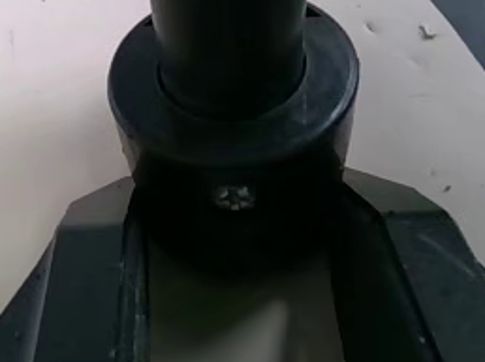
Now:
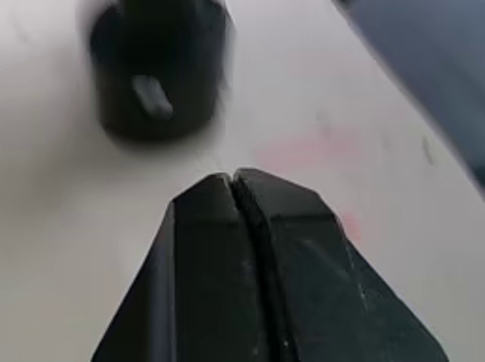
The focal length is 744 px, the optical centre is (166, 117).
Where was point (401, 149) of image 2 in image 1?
[397, 37]
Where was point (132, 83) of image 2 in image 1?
moved
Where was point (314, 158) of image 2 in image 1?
hidden
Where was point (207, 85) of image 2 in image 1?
moved
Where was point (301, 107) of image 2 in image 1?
out of view
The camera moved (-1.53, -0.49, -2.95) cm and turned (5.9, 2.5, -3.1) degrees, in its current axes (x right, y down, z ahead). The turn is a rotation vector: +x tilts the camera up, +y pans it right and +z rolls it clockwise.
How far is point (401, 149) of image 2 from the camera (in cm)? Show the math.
Same point in image 1: (397, 37)
Lens distortion: small
With the camera's turn undone = (397, 37) rotated by (-5.9, -2.5, 3.1) degrees = (363, 126)
Parallax in x = 363 - 401 = -38 px
Pixels from centre = 363 - 166 = 197 px
Depth = (focal length × move right - pixels from centre × move ahead) / parallax = (744 × (-1.53) - 197 × (-2.95)) / (-38) = (-1138.32 - (-581.15)) / (-38) = -557.17 / (-38) = 14.7 cm
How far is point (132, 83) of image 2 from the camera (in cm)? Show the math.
Same point in image 1: it moved, so can't triangulate
Depth by eye ≈ 13.2 cm
